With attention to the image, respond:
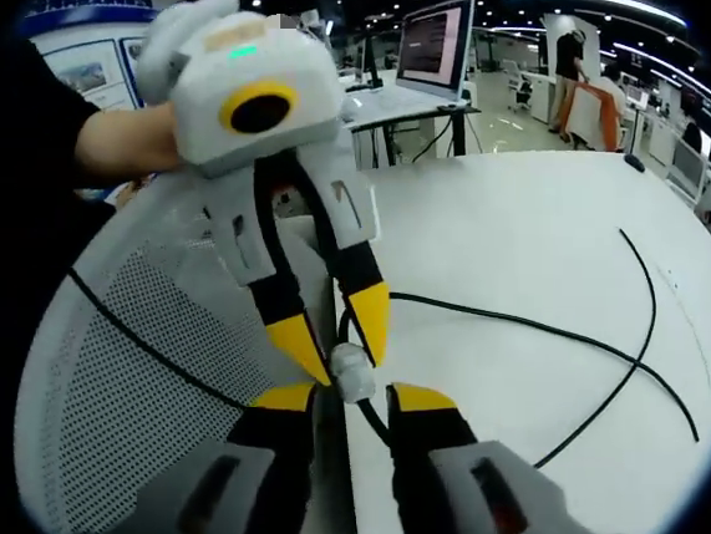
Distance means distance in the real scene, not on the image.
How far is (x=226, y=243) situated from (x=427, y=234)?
12.45 inches

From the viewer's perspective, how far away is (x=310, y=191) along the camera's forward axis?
0.427ft

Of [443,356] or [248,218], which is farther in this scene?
[443,356]

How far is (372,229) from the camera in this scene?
129mm

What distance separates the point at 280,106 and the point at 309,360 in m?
0.12

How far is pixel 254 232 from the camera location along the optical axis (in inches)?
4.65

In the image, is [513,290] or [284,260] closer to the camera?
[284,260]

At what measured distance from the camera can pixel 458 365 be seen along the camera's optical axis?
0.24 metres

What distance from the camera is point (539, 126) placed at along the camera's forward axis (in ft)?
9.18

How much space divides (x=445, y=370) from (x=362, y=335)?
0.15m

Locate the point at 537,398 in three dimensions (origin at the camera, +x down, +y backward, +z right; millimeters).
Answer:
(128, -187, 178)

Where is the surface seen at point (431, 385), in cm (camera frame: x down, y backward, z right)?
(11.4, -22.9, 7.3)

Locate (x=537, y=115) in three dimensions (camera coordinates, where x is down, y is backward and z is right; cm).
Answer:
(-237.9, -284.1, 281.5)

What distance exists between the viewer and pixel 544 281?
0.28 m

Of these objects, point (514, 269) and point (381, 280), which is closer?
point (381, 280)

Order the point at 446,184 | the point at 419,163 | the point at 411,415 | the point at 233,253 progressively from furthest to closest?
the point at 419,163 > the point at 446,184 > the point at 233,253 > the point at 411,415

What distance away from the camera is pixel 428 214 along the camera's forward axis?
0.41 metres

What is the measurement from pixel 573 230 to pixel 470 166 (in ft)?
0.90

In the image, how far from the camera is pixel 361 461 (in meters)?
0.19

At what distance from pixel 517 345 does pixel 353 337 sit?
0.18 m

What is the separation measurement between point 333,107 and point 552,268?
0.35m

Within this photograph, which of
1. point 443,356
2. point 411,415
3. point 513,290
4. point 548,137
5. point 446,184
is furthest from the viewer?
point 548,137

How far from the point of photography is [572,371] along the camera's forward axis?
0.628ft
